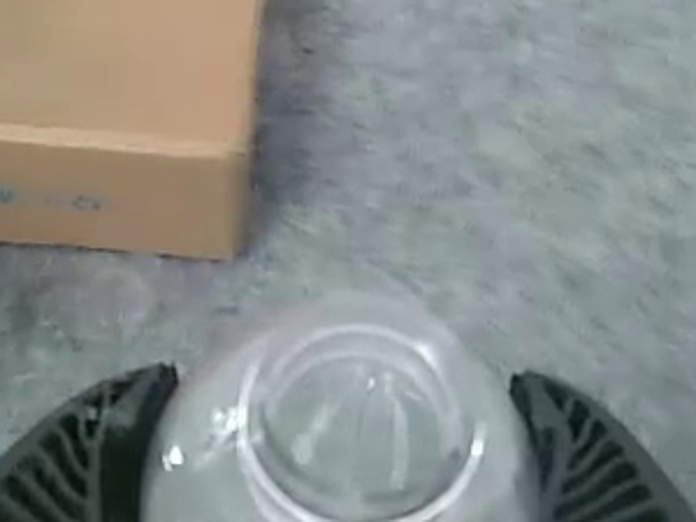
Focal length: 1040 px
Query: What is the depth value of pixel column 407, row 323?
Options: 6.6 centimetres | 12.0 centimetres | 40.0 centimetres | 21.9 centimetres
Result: 12.0 centimetres
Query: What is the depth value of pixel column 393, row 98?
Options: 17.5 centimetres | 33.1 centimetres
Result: 33.1 centimetres
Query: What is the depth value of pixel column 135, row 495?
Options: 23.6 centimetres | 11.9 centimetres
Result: 11.9 centimetres
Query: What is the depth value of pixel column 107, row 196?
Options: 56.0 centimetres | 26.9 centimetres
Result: 26.9 centimetres
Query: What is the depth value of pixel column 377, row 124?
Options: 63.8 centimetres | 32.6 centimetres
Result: 32.6 centimetres
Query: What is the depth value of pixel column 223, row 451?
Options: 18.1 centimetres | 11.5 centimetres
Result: 11.5 centimetres
